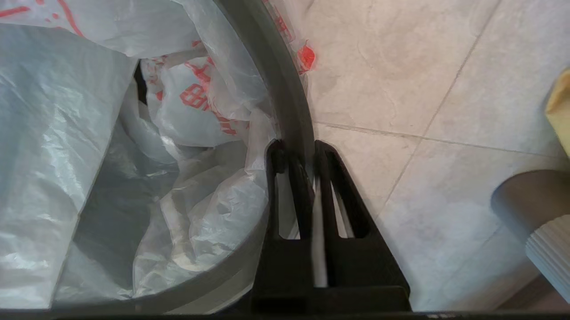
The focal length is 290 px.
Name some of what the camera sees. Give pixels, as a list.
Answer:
- thin grey hoop (285,89)

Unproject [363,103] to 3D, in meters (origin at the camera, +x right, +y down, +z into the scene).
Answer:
(0.110, -0.081, 0.403)

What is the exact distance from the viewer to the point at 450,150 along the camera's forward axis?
467mm

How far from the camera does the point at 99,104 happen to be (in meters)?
0.182

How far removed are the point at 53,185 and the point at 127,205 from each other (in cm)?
4.6

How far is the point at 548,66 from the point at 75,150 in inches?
21.82

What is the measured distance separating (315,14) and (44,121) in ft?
0.914

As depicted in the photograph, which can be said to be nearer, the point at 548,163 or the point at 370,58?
the point at 370,58

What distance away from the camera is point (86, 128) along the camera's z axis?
0.183m

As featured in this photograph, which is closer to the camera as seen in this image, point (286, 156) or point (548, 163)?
point (286, 156)

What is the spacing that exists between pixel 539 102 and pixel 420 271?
44.2 cm

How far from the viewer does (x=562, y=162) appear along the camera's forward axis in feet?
1.653

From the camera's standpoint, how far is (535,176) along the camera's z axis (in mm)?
499

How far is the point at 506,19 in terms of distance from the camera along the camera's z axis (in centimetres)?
34.7

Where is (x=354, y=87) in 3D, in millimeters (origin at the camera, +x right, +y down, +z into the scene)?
(94, -100, 387)

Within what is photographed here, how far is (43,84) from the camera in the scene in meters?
0.170

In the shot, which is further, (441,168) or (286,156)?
(441,168)

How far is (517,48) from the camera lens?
0.371 meters
